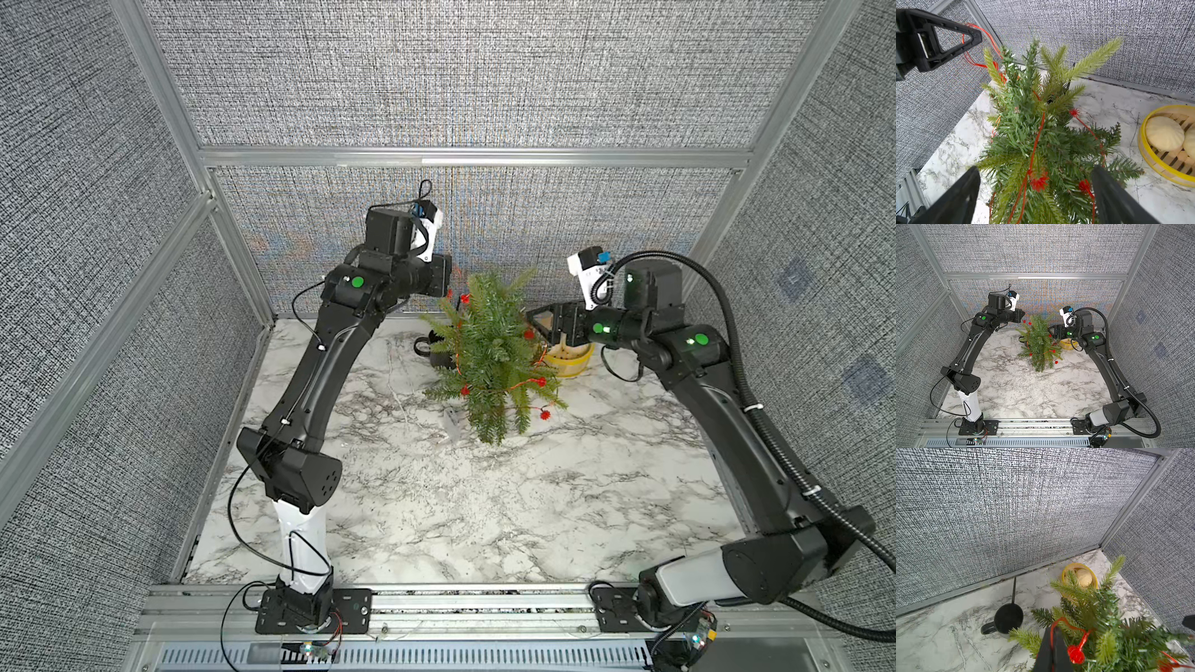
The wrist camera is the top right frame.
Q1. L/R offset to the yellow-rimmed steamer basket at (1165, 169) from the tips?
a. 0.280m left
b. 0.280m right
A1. b.

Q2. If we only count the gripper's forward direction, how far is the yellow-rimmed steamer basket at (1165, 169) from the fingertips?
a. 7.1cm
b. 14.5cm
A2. b.

